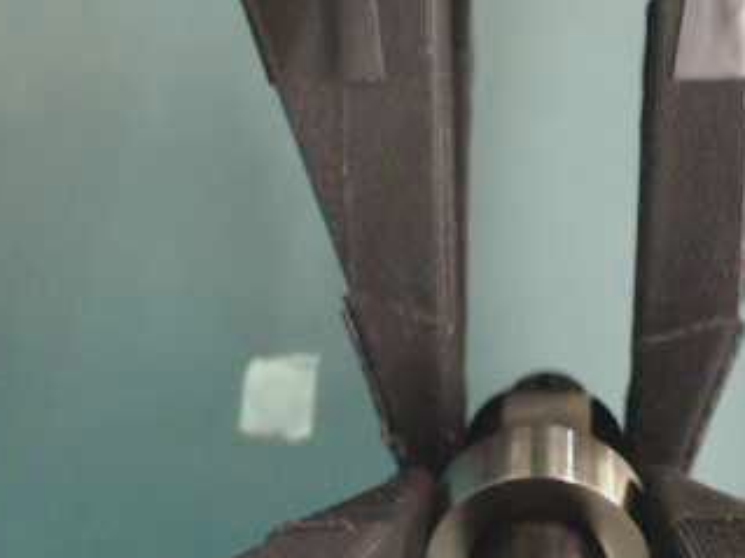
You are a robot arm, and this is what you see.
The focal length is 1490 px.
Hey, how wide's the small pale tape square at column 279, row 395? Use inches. approx. 0.4 in
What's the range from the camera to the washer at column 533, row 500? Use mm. approx. 151 mm
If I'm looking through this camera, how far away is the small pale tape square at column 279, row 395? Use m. approx. 0.205 m
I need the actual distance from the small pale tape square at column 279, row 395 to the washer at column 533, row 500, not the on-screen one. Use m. approx. 0.066 m
